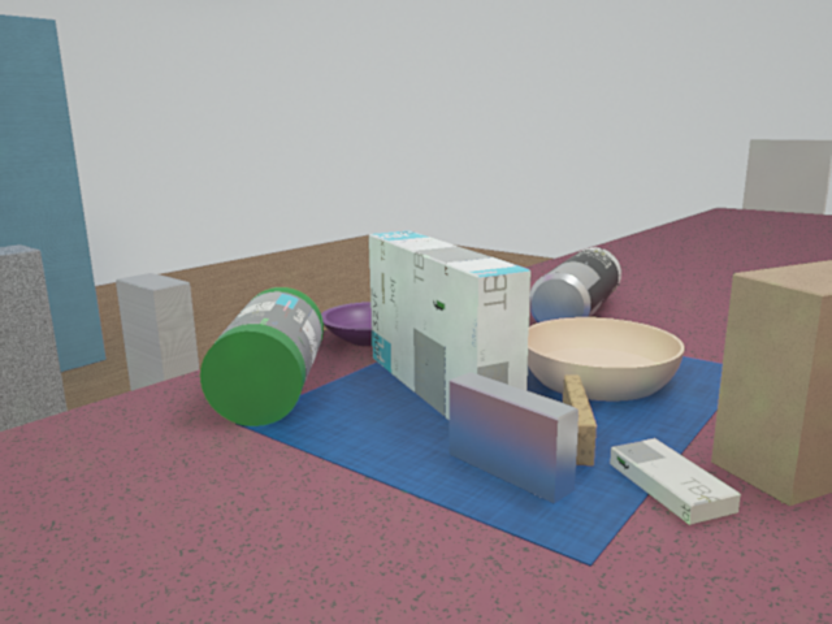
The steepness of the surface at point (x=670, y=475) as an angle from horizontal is 0 deg.
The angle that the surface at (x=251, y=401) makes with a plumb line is 0 deg.
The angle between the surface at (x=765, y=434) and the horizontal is 90 deg.
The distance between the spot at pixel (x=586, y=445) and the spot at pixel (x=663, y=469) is 4.0 centimetres.
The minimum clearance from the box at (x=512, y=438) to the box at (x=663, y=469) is 3.3 centimetres.
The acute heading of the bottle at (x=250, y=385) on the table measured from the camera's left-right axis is 89 deg.
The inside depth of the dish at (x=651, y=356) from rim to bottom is 2.2 centimetres.
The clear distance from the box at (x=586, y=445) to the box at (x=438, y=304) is 2.5 centimetres.
